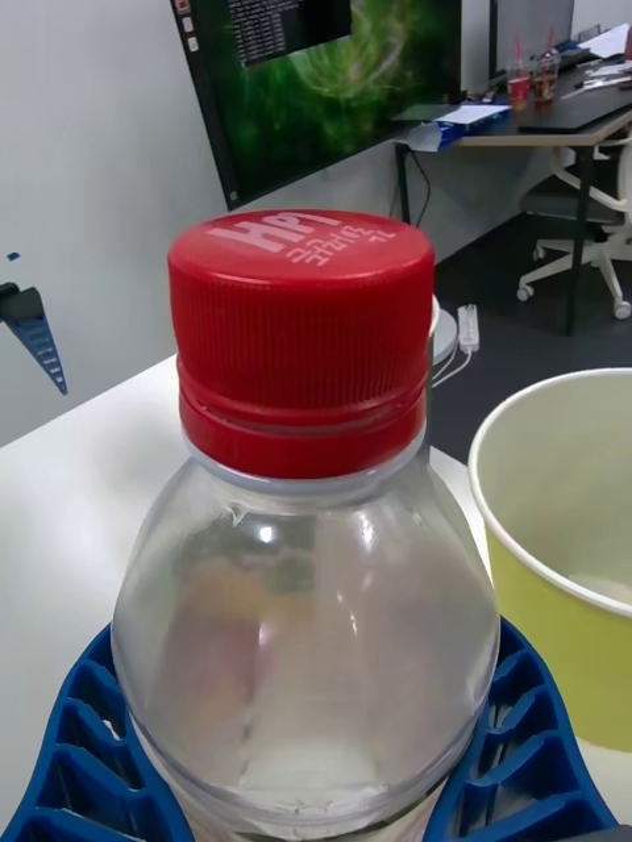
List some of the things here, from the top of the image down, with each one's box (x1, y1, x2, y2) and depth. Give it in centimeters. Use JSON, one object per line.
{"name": "large monitor screen", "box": [172, 0, 461, 208], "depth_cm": 147.6}
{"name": "large monitor screen", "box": [490, 0, 574, 76], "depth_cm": 213.4}
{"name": "plastic drink cup", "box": [532, 50, 560, 105], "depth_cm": 190.9}
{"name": "plastic drink cup", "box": [507, 62, 531, 111], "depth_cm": 195.6}
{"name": "black desk", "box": [395, 67, 632, 335], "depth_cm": 178.0}
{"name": "white paper sheet", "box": [436, 104, 510, 125], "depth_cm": 192.9}
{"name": "white office chair", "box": [516, 133, 632, 320], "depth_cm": 187.2}
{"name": "white power strip", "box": [458, 304, 479, 354], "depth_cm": 219.9}
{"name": "yellow paper cup", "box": [470, 368, 632, 753], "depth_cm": 42.2}

